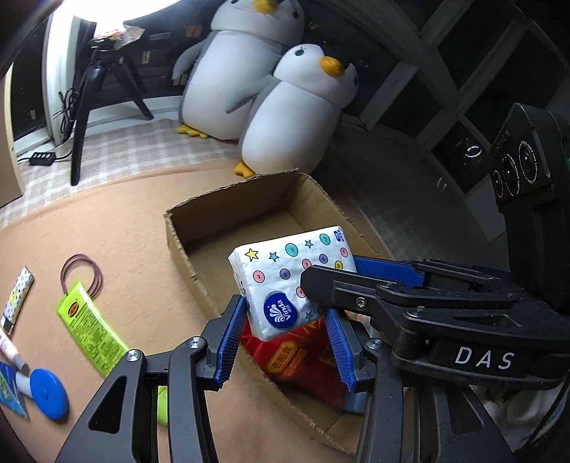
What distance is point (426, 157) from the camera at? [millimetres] 1011 millimetres
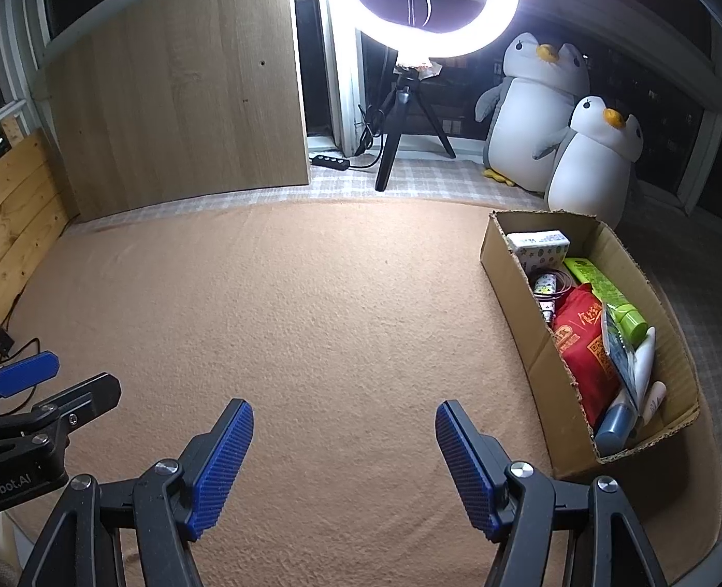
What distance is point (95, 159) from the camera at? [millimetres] 432 millimetres
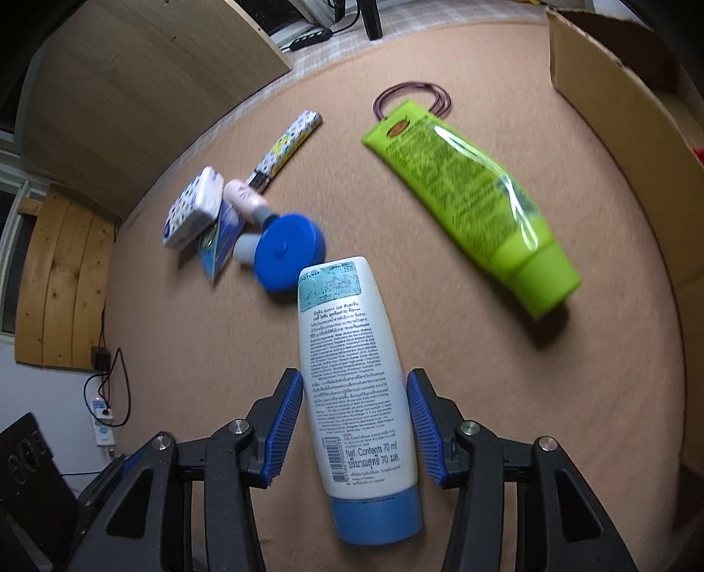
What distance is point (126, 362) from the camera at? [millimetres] 323 millimetres
